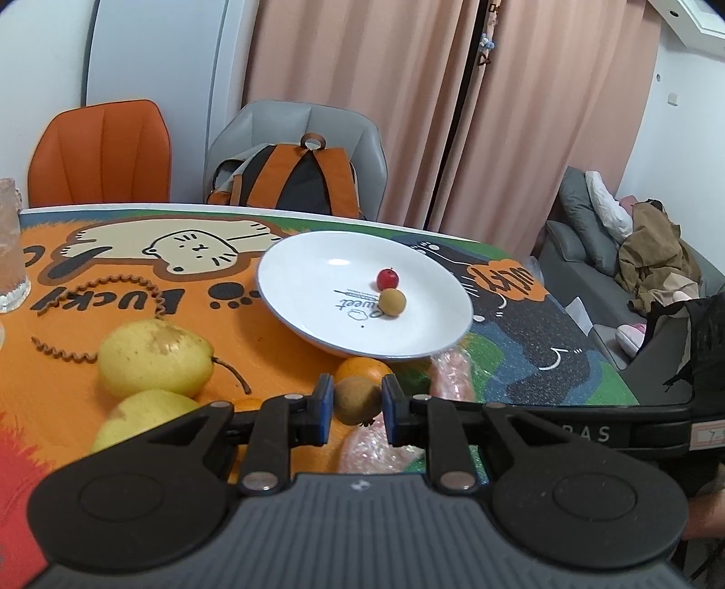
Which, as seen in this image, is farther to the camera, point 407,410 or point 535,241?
point 535,241

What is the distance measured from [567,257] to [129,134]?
2.19 meters

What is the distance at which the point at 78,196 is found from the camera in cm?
71.8

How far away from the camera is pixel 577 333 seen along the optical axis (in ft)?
1.33

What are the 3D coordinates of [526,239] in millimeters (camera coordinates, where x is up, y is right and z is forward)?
(401, 1078, 1959)

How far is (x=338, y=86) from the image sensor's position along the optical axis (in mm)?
1289

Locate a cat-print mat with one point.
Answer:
(113, 325)

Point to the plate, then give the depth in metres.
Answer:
(316,317), 0.309 metres

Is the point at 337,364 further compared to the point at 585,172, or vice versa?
the point at 585,172

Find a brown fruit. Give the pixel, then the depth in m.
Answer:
(356, 400), 0.138 m

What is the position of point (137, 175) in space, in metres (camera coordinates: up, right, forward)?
(0.381, -0.667, 0.802)

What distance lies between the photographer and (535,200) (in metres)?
1.79

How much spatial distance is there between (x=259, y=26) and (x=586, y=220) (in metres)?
2.06

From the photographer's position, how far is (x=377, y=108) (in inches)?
53.88

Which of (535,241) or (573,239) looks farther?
(535,241)

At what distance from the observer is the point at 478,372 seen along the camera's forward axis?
0.988 feet

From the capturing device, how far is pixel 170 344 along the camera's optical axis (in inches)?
7.03

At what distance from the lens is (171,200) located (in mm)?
971

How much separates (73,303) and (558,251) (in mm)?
2190

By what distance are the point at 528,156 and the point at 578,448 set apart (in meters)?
1.97
